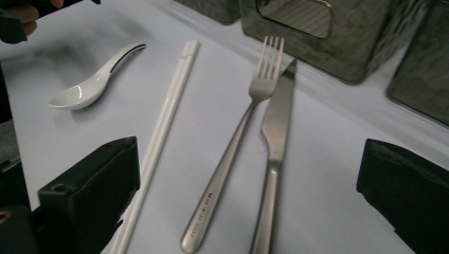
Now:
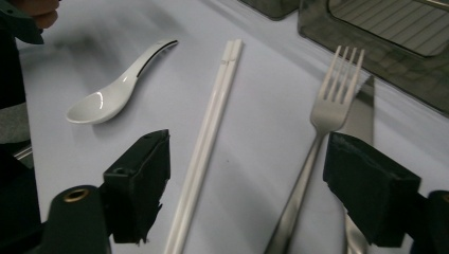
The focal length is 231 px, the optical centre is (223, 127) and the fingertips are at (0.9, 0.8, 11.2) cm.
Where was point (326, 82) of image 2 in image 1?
[259, 64]
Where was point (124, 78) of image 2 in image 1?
[99, 76]
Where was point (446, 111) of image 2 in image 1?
[343, 79]
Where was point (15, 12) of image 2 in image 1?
[4, 14]
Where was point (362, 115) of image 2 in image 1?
[286, 87]
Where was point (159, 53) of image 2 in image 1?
[129, 54]
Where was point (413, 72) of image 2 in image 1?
[315, 51]
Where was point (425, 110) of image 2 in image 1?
[331, 80]
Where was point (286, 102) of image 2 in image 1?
[231, 82]
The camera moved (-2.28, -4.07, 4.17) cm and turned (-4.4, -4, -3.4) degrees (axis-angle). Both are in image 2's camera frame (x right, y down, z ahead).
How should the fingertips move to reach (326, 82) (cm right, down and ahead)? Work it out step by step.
Same point in image 1: (259, 64)
Lens distortion: small
With the camera's turn undone = (259, 64) rotated by (4.4, 4, 3.4) degrees = (281, 46)
Disparity in x = 281 − 326 = -45 px
Pixels from centre = 281 − 223 = 58 px
Depth = (focal length × move right − pixels from centre × move ahead) / disparity = (231 × (-2.28) − 58 × 4.17) / (-45) = (-526.68 − 241.86) / (-45) = -768.54 / (-45) = 17.1 cm
Right of the camera = (x − centre x) × depth / focal length = (326 − 223) × 17.1 / 231 = 7.6 cm
Down from the camera = (y − centre y) × depth / focal length = (82 − 127) × 17.1 / 231 = -3.3 cm
From the fingertips = (right, down, depth) − fingertips = (7.6, -3.3, 17.1) − (0.9, 0.8, 11.2) = (6.7, -4.1, 5.9) cm
Between the fingers? no
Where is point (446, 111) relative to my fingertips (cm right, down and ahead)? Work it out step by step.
Same point in image 1: (343, 79)
Lens distortion: small
With the camera's turn undone = (343, 79) rotated by (4.4, 4, 3.4) degrees = (370, 66)
Disparity in x = 370 − 446 = -76 px
Pixels from centre = 370 − 223 = 147 px
Depth = (focal length × move right − pixels from centre × move ahead) / disparity = (231 × (-2.28) − 147 × 4.17) / (-76) = (-526.68 − 612.99) / (-76) = -1139.67 / (-76) = 15.0 cm
Right of the camera = (x − centre x) × depth / focal length = (446 − 223) × 15.0 / 231 = 14.5 cm
Down from the camera = (y − centre y) × depth / focal length = (111 − 127) × 15.0 / 231 = -1.0 cm
From the fingertips = (right, down, depth) − fingertips = (14.5, -1.0, 15.0) − (0.9, 0.8, 11.2) = (13.6, -1.8, 3.8) cm
Between the fingers? no
